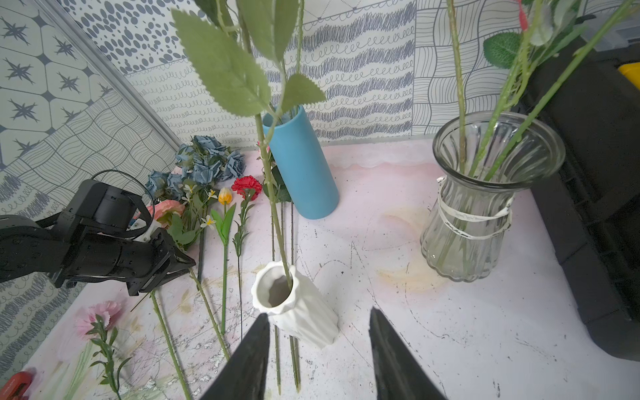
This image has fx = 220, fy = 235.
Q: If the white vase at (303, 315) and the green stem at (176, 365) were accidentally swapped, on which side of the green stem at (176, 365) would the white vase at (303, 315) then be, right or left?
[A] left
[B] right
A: A
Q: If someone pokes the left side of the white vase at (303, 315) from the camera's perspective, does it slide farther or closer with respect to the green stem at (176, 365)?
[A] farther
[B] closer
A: A
